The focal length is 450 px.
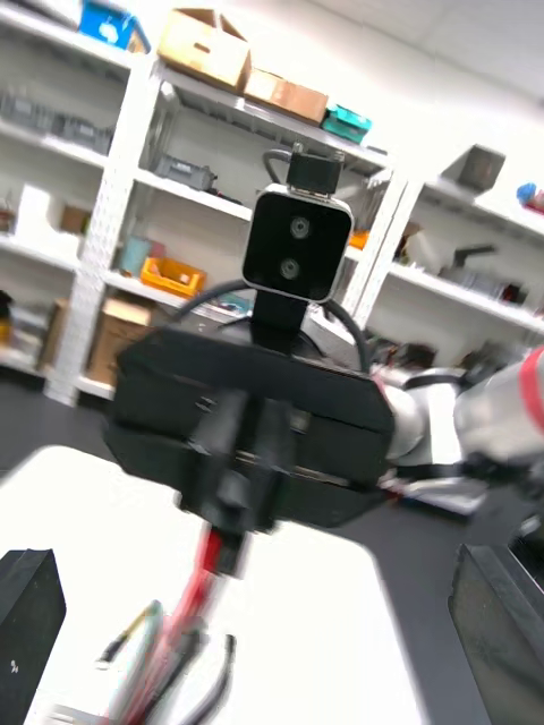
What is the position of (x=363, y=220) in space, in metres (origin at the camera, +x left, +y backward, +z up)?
(-0.620, -2.896, 0.919)

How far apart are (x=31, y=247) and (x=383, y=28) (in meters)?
2.578

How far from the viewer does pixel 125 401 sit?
0.192 meters

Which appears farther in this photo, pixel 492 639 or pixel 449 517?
pixel 449 517

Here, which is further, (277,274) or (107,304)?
(107,304)

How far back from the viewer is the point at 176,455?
0.191 meters

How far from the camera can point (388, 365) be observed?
288.1 centimetres

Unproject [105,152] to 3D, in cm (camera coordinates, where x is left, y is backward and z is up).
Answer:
(88.0, -239.7, 113.5)

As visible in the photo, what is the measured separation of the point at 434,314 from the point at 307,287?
325.2 centimetres

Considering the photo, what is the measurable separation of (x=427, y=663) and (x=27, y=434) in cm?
199.7

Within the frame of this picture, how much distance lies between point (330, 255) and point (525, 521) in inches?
117.81

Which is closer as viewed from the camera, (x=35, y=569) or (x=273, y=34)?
(x=35, y=569)

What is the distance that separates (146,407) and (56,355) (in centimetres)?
262.9

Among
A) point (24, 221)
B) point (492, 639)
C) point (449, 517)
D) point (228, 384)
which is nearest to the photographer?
point (492, 639)

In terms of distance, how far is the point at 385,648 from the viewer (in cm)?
73.2

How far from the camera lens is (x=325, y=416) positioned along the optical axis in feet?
0.626

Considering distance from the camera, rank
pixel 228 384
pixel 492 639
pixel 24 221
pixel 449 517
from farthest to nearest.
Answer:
pixel 449 517
pixel 24 221
pixel 228 384
pixel 492 639

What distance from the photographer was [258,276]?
20.7cm

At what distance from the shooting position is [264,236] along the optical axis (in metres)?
0.198

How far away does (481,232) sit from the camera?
10.151 feet

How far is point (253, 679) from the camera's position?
1.924ft

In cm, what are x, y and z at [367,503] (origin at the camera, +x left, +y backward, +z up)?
(-4.3, -19.1, -6.1)

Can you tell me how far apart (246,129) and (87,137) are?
3.269ft
